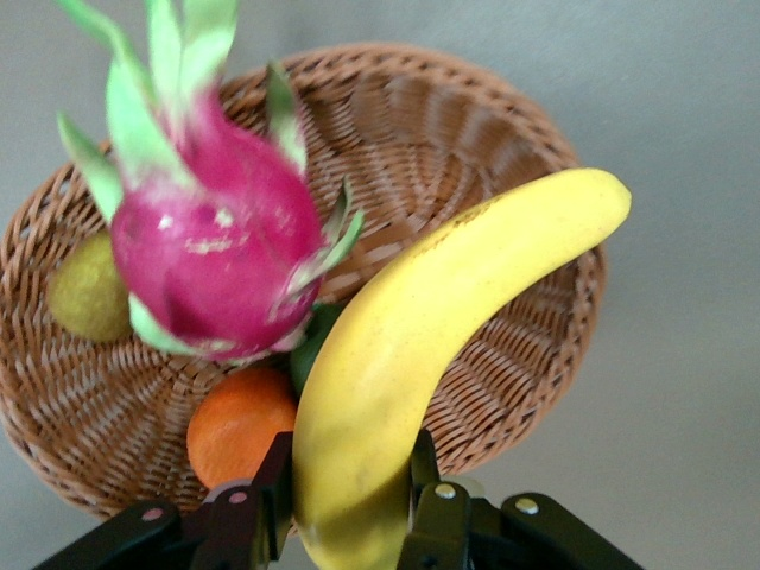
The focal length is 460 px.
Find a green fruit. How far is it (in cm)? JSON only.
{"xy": [88, 293], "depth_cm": 23.3}
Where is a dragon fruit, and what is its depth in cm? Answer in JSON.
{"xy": [226, 254], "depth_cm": 18.1}
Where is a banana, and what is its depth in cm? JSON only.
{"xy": [388, 349], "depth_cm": 13.2}
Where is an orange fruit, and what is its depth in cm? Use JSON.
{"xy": [233, 428], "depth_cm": 24.1}
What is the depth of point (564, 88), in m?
0.288
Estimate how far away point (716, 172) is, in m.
0.301
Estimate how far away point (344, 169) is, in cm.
27.7
